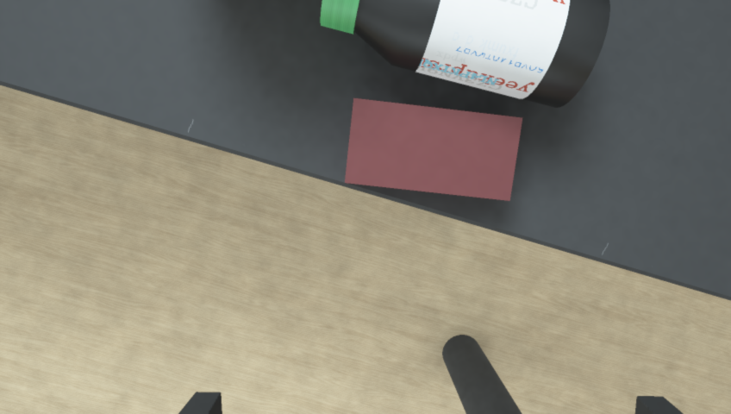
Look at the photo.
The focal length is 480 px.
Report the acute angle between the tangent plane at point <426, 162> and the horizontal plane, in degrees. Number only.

0

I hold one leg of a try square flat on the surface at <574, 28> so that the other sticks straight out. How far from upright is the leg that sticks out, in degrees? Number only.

1

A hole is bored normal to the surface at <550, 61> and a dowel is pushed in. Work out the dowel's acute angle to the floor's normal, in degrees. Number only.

31

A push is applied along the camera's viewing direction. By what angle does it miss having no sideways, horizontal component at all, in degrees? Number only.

8

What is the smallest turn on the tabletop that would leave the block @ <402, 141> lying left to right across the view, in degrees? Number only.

6

